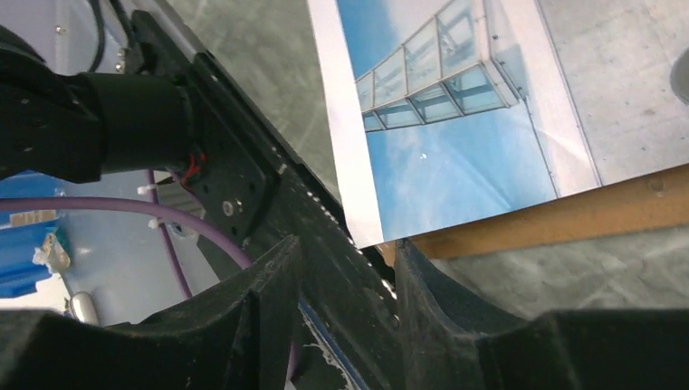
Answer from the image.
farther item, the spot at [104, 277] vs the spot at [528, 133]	the spot at [104, 277]
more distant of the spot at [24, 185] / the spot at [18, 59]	the spot at [24, 185]
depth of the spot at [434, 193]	15.7 cm
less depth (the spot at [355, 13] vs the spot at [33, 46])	the spot at [355, 13]
